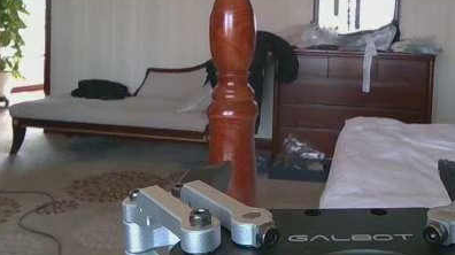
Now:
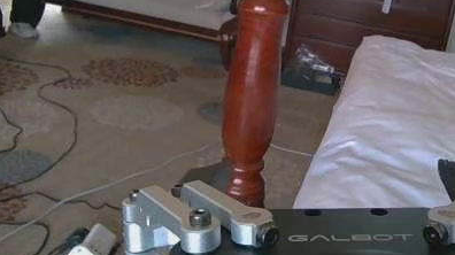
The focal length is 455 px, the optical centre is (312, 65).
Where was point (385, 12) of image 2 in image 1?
[366, 91]
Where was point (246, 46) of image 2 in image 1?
[219, 151]
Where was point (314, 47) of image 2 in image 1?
[301, 135]
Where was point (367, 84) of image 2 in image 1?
[350, 170]
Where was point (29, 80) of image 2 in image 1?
[9, 211]
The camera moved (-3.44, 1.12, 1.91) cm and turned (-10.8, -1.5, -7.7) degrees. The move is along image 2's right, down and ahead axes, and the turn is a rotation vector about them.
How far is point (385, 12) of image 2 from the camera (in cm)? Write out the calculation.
In image 1: (366, 91)
Lens distortion: small
Corrected for the turn = (366, 91) rotated by (10.8, 1.5, 7.7) degrees = (380, 13)
Parallax in x = 380 - 385 = -5 px, too small to triangulate
Estimated depth ≈ 325.2 cm
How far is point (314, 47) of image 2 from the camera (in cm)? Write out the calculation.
In image 1: (301, 135)
Lens distortion: small
Corrected for the turn = (301, 135) rotated by (10.8, 1.5, 7.7) degrees = (310, 48)
Parallax in x = 310 - 314 = -4 px, too small to triangulate
Estimated depth ≈ 340.7 cm
